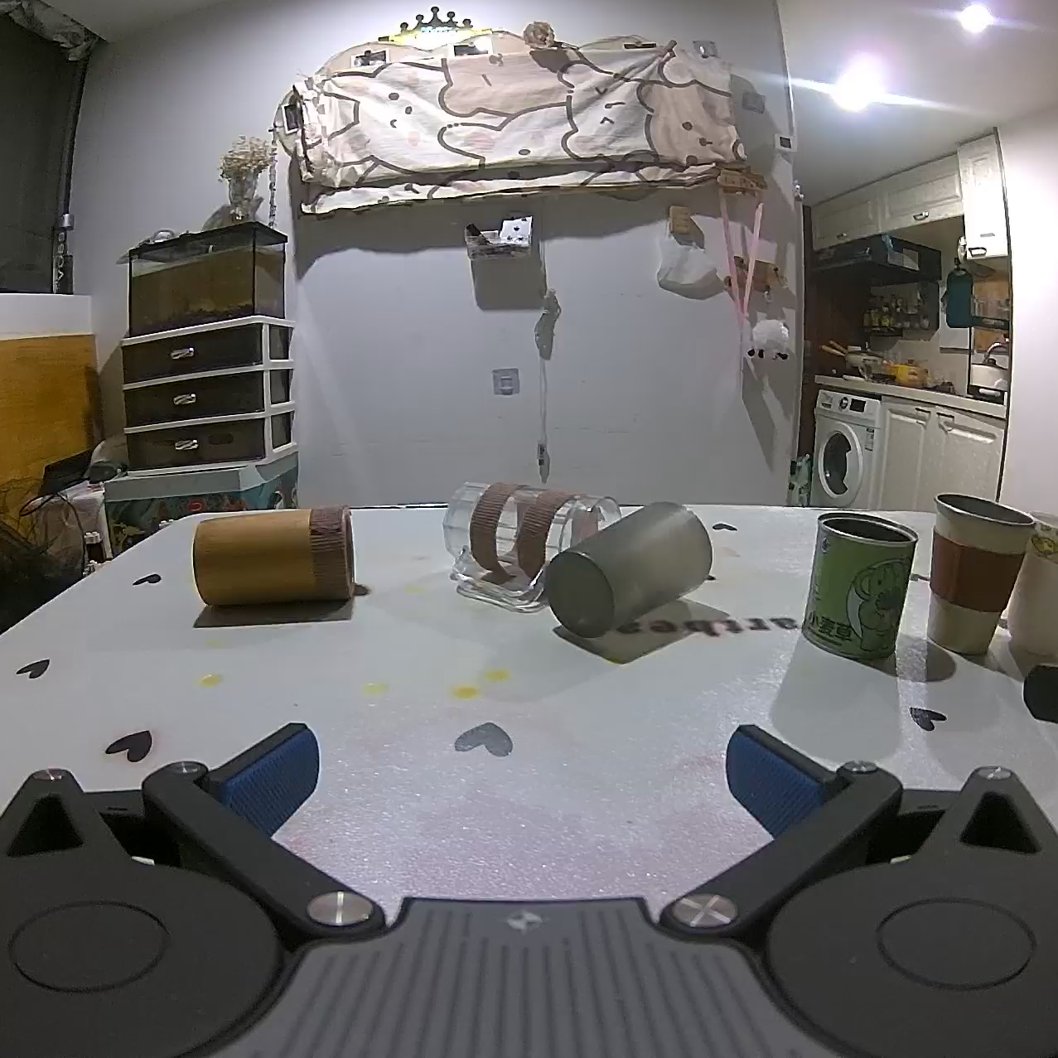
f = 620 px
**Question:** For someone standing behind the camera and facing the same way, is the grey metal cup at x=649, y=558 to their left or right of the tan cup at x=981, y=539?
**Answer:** left

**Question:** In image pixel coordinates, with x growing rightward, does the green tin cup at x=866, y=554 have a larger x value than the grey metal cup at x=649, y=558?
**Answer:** yes

